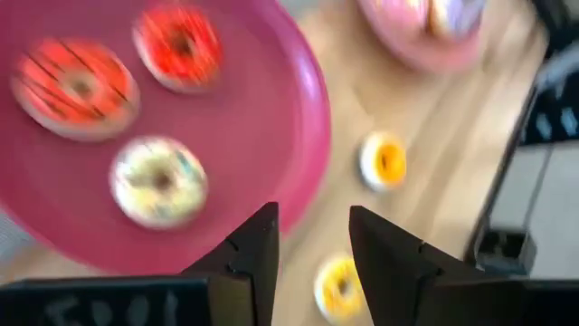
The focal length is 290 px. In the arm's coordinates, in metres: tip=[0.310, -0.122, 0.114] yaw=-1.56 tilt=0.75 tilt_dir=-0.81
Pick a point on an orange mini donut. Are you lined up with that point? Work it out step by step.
Orange mini donut: at (75, 90)
Going straight down, the gripper lands at: (214, 212)
Gap right in the image ≈ -0.084 m
Gap up in the image ≈ 0.065 m
Image right, in the arm's axes = (cos(yaw), sin(yaw)) = (cos(-1.56), sin(-1.56)) = (0.011, -1.000)
Image up, in the arm's axes = (-sin(yaw), cos(yaw)) = (1.000, 0.011)
Move = gap right × image right + gap up × image up = -0.084 × (0.011, -1.000) + 0.065 × (1.000, 0.011) = (0.064, 0.085) m
New position = tip + move = (0.310, -0.122) + (0.064, 0.085) = (0.374, -0.037) m
Length of the move = √(0.064² + 0.085²) = 0.106 m
Lined up (within 0.02 m)? 0.106 ≥ 0.02, so no
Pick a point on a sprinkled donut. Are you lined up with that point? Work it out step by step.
Sprinkled donut: at (157, 173)
Going straight down, the gripper lands at: (214, 212)
Gap right in the image ≈ -0.040 m
Gap up in the image ≈ 0.024 m
Image right, in the arm's axes = (cos(yaw), sin(yaw)) = (cos(-1.56), sin(-1.56)) = (0.011, -1.000)
Image up, in the arm's axes = (-sin(yaw), cos(yaw)) = (1.000, 0.011)
Move = gap right × image right + gap up × image up = -0.040 × (0.011, -1.000) + 0.024 × (1.000, 0.011) = (0.024, 0.040) m
New position = tip + move = (0.310, -0.122) + (0.024, 0.040) = (0.334, -0.082) m
Length of the move = √(0.024² + 0.040²) = 0.047 m
Lined up (within 0.02 m)? 0.047 ≥ 0.02, so no
